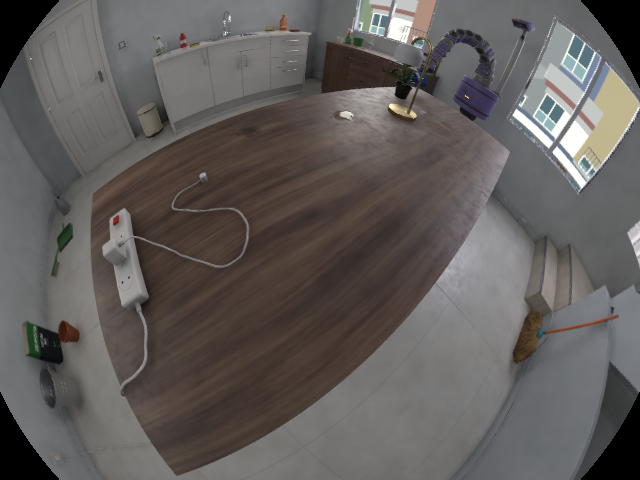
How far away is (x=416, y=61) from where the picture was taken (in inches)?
21.65

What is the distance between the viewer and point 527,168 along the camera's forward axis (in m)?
1.333

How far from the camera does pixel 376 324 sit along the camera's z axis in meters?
0.331

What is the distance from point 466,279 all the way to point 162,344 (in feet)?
5.363

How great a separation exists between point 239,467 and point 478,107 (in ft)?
8.894

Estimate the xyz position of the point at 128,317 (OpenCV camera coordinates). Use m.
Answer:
(-0.364, 0.147, 0.270)

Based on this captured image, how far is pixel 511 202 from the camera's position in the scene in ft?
5.459

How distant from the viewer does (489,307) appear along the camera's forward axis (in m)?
1.143

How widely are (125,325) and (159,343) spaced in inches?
3.71

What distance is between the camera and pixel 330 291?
1.161 ft

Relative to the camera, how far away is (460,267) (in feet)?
4.234

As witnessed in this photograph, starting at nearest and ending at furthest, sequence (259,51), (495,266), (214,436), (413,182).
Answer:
(214,436), (413,182), (495,266), (259,51)

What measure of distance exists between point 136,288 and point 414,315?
1242 mm

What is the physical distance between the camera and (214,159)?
0.500m

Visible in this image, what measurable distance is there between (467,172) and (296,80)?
8.657ft

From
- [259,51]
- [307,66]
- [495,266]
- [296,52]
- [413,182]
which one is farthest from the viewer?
[307,66]

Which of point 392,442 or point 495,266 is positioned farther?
point 495,266

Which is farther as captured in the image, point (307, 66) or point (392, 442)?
point (307, 66)

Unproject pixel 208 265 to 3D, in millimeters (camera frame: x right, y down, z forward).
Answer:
(-203, 46, 351)

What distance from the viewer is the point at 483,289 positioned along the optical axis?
3.984 feet

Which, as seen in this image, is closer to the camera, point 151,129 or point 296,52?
point 151,129

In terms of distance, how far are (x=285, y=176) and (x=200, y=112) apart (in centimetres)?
228.6

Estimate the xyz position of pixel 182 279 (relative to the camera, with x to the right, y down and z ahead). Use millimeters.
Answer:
(-251, 72, 330)
